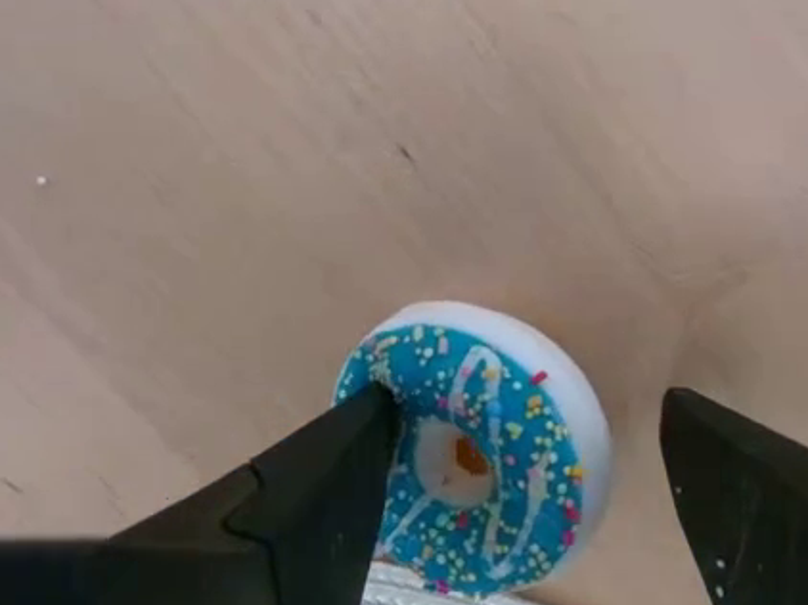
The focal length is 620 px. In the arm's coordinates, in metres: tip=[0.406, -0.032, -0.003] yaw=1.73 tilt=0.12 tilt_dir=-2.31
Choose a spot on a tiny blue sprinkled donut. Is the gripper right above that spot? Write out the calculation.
Tiny blue sprinkled donut: pixel (502, 460)
Going straight down, the gripper lands at: (531, 428)
Error right in the picture: about -0.005 m
Error up in the picture: about 0.000 m
Picture right, in the arm's axes = (cos(yaw), sin(yaw)) = (cos(1.73), sin(1.73)) = (-0.159, 0.987)
Picture up, in the arm's axes = (-sin(yaw), cos(yaw)) = (-0.987, -0.159)
Move = error right * picture right + error up * picture up = -0.005 * (-0.159, 0.987) + 0.000 * (-0.987, -0.159) = (0.001, -0.005) m
Goal = tip + move = (0.406, -0.032) + (0.001, -0.005) = (0.407, -0.037) m
Length of the move = sqrt(0.001^2 + (-0.005)^2) = 0.005 m
Lined up (within 0.02 m)? 0.005 < 0.02, so yes
